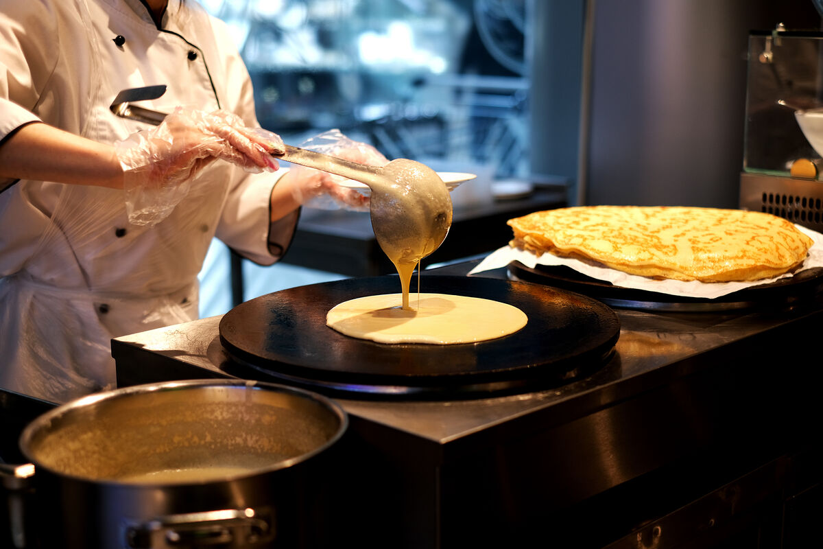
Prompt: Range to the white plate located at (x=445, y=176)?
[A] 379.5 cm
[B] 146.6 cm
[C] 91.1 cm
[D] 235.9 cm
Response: [B]

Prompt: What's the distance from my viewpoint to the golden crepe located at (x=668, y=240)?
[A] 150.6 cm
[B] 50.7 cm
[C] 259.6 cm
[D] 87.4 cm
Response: [A]

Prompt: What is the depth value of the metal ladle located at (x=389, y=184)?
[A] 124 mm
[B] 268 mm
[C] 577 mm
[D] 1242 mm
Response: [D]

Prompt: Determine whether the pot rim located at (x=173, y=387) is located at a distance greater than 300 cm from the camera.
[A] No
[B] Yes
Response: [A]

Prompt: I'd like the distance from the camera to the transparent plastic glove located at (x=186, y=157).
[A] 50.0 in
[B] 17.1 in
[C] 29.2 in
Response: [A]

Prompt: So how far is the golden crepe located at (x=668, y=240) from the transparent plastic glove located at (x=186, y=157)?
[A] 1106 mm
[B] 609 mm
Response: [B]

